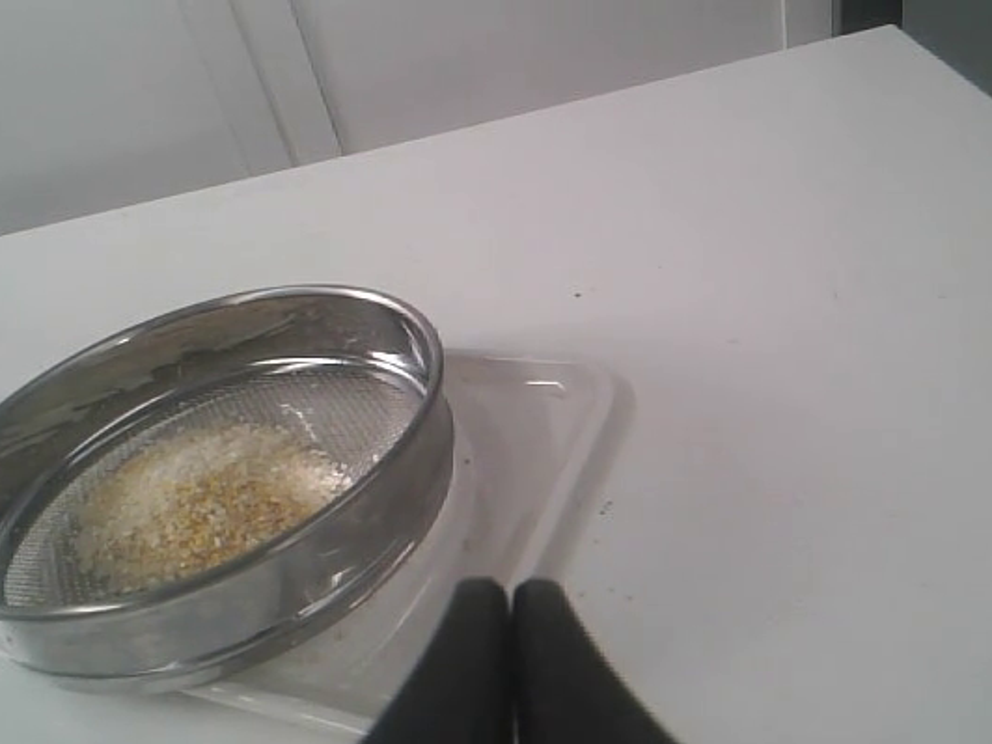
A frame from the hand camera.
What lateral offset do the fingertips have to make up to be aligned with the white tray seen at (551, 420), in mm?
29 mm right

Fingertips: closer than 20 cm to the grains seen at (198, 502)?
nope

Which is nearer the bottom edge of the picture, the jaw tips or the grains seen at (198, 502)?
the jaw tips

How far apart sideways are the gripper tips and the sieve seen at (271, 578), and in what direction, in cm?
7.4 cm left

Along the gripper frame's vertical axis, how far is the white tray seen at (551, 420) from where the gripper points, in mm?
76 mm down

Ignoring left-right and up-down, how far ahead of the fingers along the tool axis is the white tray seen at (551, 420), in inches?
11.1 in

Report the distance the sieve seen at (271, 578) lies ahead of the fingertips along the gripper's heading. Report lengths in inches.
6.7 in

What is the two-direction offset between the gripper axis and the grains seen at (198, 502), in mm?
118 mm left, 95 mm down

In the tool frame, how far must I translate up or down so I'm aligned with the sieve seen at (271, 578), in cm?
8.9 cm down

